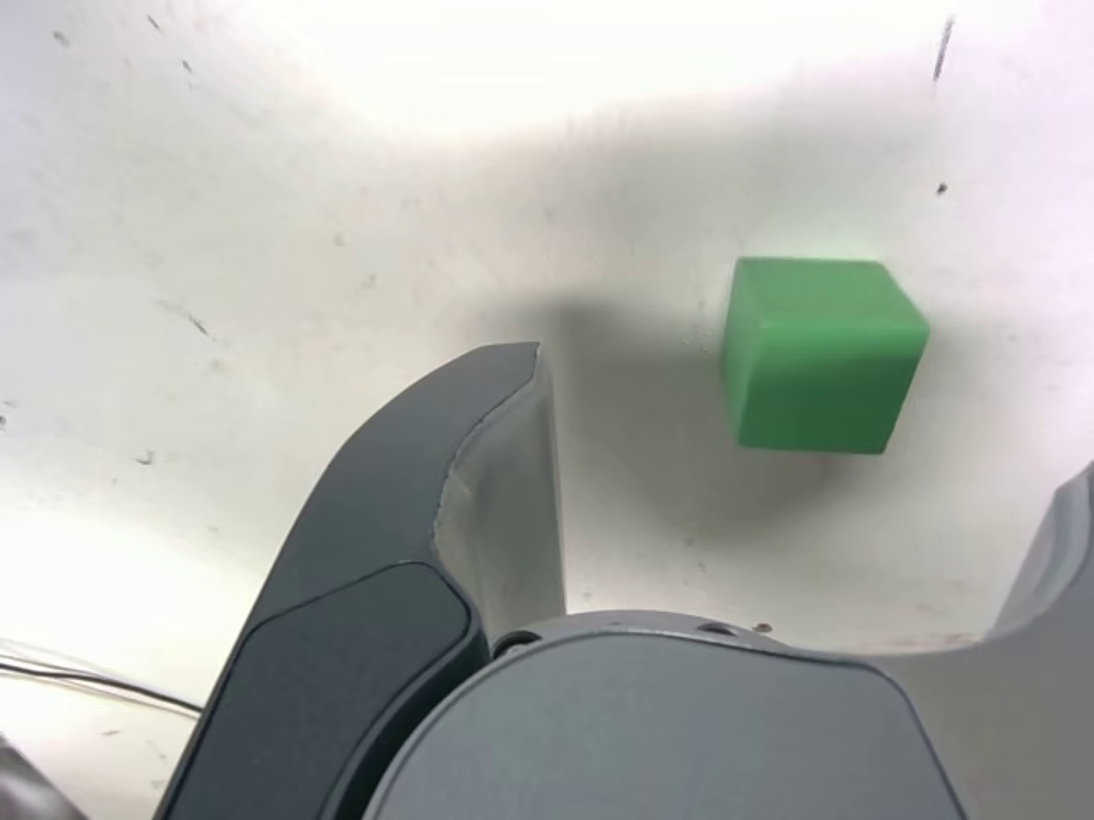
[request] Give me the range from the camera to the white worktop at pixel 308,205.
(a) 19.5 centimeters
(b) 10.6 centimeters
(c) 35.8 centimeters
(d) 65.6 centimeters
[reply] (a)
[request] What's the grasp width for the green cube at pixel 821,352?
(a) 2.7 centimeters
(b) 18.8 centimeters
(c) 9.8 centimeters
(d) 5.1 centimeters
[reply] (d)
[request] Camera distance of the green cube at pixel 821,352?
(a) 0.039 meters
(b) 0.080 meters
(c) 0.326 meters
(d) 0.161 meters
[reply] (d)
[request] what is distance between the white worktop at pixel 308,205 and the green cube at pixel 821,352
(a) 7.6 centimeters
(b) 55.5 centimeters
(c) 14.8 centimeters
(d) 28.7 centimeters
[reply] (c)
